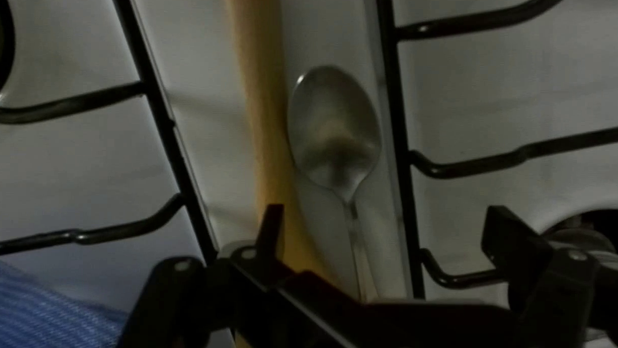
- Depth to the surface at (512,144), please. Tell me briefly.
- Approximately 7.9 inches.
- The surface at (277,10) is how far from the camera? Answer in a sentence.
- The surface at (277,10) sits about 6.2 inches away.
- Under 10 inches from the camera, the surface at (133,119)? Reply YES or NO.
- YES
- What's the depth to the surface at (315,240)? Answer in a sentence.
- The camera is 8.1 inches from the surface at (315,240).
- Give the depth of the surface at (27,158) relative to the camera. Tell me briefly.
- Roughly 8.0 inches.
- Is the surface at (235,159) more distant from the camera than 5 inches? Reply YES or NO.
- YES
